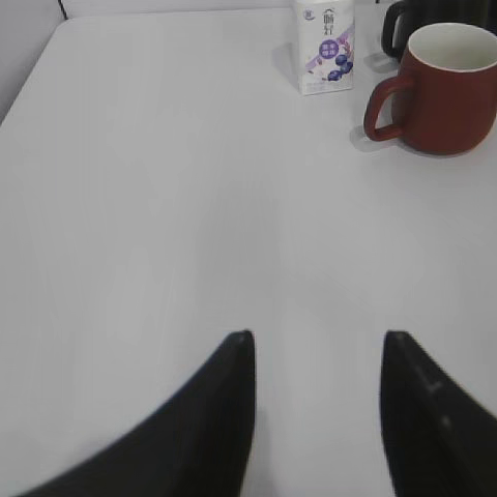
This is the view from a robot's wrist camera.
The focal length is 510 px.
Q1. In photo terms, if a rope tied to the red handle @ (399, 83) is pulled leftwards, does the red handle move toward the centre or away from the centre?
A: away from the centre B: toward the centre
A1. B: toward the centre

Q2. Would cropping away the left half of the photo leave the red handle in it?
A: no B: yes
A2. B: yes

